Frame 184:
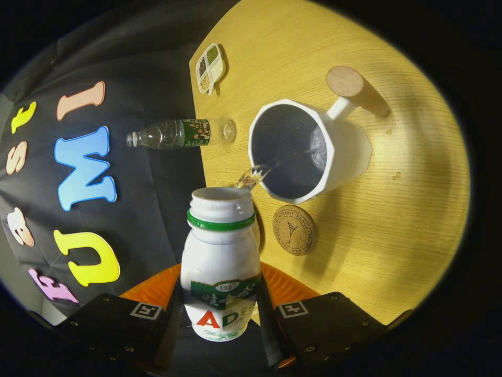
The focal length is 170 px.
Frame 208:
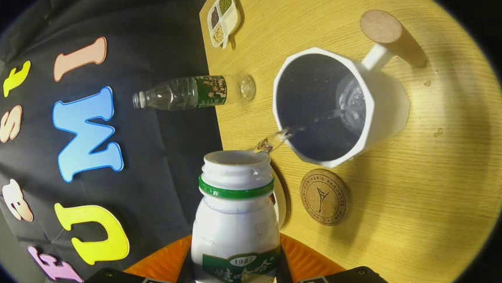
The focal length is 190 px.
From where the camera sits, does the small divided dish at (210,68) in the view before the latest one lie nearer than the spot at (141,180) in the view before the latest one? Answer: yes
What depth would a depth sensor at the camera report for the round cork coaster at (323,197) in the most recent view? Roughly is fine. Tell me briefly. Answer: 22 centimetres, roughly.
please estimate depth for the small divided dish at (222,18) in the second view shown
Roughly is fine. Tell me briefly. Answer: About 37 centimetres from the camera.
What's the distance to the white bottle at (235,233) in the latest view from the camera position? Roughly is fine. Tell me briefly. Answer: 9 centimetres, roughly.
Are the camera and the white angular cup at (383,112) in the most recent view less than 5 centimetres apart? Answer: no
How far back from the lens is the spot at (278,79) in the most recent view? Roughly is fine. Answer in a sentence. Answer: The spot at (278,79) in the most recent view sits about 12 centimetres away.
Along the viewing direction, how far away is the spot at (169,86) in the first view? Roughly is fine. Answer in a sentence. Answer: Its depth is about 58 centimetres.
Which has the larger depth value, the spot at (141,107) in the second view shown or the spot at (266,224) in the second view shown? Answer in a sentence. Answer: The farther one is the spot at (141,107) in the second view shown.
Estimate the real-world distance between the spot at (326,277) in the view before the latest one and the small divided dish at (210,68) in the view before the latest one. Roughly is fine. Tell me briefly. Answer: 56 centimetres or so.
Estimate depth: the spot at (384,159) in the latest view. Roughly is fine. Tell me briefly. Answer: Depth: 14 centimetres.
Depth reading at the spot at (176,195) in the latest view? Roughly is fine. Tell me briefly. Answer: 58 centimetres.
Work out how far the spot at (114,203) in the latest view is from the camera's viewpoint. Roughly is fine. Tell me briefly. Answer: Depth: 50 centimetres.
